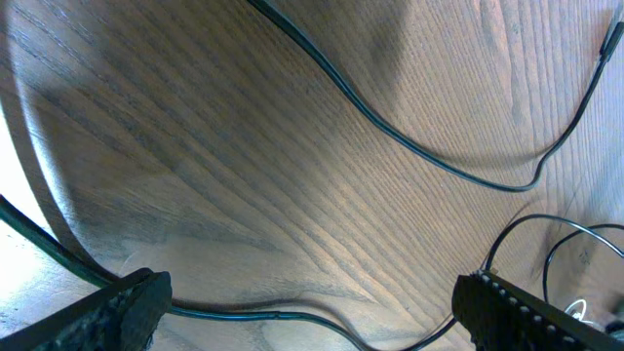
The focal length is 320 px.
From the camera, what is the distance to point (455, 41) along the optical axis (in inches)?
7.31

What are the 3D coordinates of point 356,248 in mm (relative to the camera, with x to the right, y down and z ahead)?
(27, 46, 203)

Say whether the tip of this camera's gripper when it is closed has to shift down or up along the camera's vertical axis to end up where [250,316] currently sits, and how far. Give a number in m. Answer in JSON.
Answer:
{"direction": "down", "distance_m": 0.044}

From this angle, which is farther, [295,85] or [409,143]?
[409,143]

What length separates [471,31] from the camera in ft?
0.624

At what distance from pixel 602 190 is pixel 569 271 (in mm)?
139

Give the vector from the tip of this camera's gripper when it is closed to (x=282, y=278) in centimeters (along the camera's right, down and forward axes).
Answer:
(-1.7, 2.4, 8.4)

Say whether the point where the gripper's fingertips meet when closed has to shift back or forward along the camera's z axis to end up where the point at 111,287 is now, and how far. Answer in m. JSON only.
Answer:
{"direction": "back", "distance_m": 0.017}

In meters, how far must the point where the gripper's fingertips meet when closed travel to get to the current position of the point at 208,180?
0.069

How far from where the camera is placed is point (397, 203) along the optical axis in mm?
209

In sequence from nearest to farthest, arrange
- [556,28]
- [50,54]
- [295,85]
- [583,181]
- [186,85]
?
[50,54] → [186,85] → [295,85] → [556,28] → [583,181]

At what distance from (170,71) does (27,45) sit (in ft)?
0.129

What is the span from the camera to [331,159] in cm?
16.9

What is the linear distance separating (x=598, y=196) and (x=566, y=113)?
8.97 inches

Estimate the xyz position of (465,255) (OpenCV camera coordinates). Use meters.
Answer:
(0.138, 0.073, 0.287)

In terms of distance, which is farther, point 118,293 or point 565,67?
point 565,67

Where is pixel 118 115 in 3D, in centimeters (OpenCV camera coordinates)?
(-7.0, -2.2, 11.2)

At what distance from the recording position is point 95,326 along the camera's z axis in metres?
0.069

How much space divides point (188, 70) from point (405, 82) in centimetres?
11.4

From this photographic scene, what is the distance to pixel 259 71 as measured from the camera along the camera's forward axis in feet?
0.435

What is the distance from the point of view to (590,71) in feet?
0.954

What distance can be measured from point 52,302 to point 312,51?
5.78 inches

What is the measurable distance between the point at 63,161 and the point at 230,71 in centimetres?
6.7

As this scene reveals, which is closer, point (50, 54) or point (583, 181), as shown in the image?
point (50, 54)

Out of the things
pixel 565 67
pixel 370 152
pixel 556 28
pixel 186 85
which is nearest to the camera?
pixel 186 85

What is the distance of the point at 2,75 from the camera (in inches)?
3.68

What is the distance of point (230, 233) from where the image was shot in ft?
0.499
